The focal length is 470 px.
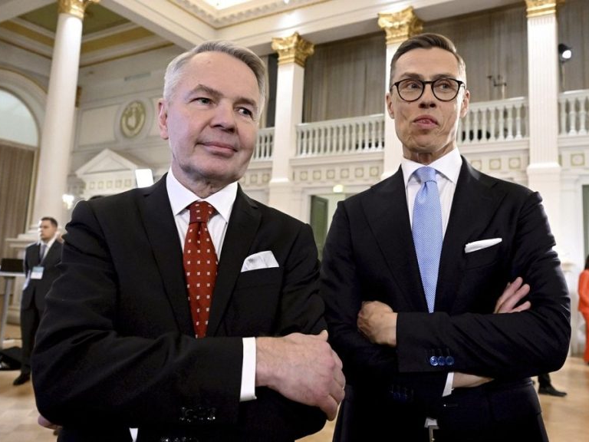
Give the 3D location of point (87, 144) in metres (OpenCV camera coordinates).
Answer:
(-5.89, -2.18, 13.78)

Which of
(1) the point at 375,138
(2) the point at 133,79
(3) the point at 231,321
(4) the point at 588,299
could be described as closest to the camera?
(3) the point at 231,321

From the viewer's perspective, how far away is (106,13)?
11295 mm

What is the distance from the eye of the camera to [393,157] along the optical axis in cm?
886

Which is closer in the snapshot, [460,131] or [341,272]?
[341,272]

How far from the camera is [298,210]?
399 inches

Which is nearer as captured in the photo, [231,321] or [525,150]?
[231,321]

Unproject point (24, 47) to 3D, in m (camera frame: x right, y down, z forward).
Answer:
(-6.92, -4.45, 12.50)

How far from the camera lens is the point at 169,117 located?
1.18m

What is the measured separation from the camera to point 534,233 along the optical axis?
1.25 m

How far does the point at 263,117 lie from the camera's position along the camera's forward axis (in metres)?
11.4

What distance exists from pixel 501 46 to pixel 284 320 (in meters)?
10.7

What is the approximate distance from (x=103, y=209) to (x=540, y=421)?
3.93ft

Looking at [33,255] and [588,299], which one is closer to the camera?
[33,255]

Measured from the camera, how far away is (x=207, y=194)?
1.20 m

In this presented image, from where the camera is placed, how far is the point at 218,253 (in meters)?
1.15

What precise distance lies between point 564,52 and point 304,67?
5333 mm

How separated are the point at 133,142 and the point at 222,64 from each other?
12.4 m

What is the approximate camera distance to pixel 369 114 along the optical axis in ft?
36.6

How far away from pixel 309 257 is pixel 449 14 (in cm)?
954

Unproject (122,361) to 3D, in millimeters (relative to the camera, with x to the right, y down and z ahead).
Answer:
(-322, 262, 900)

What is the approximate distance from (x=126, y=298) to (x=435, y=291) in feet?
2.56

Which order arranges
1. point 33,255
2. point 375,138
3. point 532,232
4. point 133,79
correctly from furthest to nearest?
point 133,79
point 375,138
point 33,255
point 532,232
